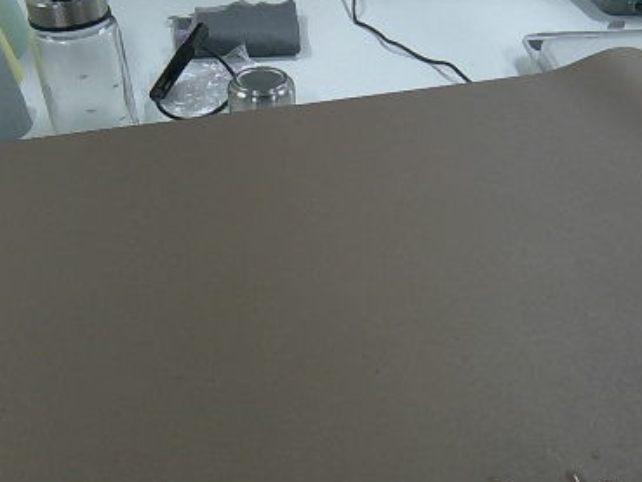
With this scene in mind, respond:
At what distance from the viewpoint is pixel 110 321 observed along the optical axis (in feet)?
1.212

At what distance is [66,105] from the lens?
0.548 meters

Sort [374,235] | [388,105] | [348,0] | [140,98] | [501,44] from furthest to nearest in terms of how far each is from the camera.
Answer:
[348,0] > [501,44] > [140,98] > [388,105] > [374,235]

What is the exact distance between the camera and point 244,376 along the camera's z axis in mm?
340

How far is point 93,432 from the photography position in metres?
0.319

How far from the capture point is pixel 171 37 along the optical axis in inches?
34.45

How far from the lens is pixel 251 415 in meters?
0.324

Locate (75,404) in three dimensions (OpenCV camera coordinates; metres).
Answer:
(-0.100, 0.067, 0.330)

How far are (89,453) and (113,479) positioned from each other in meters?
0.017

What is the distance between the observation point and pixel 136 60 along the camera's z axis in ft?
2.736

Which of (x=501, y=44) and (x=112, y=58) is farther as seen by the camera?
(x=501, y=44)

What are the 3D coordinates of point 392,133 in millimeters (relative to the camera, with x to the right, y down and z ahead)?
(44, -66, 498)

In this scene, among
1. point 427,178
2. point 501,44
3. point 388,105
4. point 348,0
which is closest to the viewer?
point 427,178

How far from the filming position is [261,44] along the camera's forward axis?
0.829 m

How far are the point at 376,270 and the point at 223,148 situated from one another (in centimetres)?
14.5

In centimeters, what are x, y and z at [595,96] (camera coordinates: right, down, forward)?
(17.8, -9.3, 52.5)

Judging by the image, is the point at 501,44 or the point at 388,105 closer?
the point at 388,105

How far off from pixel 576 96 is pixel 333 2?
0.486 m

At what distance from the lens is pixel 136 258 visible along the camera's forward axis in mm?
406

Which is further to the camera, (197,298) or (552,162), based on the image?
(552,162)

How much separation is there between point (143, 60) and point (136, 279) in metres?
0.493

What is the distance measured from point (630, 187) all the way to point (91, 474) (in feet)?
1.039

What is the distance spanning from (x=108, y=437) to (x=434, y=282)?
0.538 ft
